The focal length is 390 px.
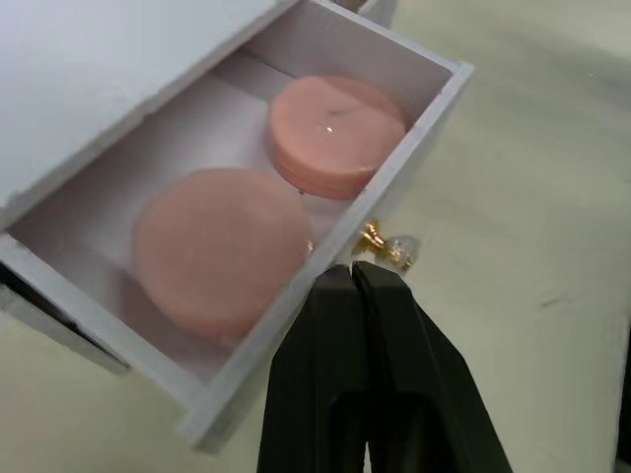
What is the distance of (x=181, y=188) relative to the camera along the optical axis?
4.75 inches

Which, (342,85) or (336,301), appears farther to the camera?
(342,85)

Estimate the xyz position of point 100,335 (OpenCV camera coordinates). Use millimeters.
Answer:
(-45, 21, 79)

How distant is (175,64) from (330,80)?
6.7cm

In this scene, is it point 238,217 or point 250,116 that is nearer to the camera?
point 238,217

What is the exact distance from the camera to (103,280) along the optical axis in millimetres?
117

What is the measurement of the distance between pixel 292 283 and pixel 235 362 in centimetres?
2.3

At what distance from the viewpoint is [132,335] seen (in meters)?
0.080

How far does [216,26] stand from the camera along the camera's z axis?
4.90 inches

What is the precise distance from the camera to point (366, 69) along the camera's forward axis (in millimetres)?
156

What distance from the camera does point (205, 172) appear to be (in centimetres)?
12.4

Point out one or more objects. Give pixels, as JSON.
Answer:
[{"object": "gold knob", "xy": [374, 240]}]

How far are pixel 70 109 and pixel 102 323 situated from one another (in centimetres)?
5.8

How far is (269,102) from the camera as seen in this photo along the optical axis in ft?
0.542

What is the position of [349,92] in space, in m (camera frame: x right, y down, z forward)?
(0.014, -0.058, 0.156)

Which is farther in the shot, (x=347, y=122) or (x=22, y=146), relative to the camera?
(x=347, y=122)

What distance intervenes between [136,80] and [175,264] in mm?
53

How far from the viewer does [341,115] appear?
0.488 feet
